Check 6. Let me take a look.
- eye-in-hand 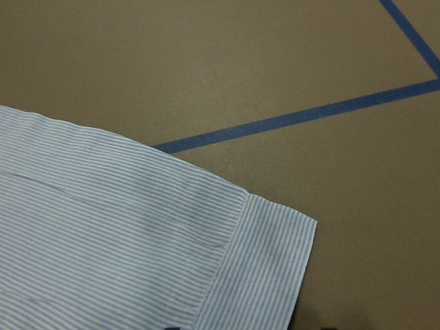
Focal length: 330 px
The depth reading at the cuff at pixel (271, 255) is 189 mm.
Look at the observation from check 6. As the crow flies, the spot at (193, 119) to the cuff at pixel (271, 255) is 112 mm.
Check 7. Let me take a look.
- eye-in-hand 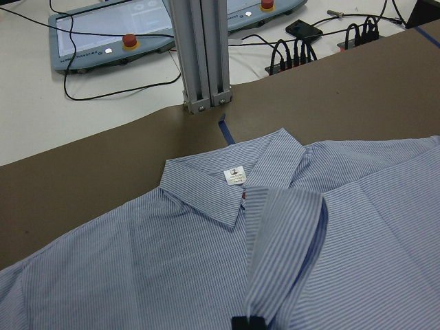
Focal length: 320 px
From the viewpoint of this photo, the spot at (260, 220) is 186 mm away.
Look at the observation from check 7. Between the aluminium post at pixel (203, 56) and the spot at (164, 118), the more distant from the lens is the spot at (164, 118).
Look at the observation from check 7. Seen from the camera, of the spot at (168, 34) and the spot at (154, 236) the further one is the spot at (168, 34).
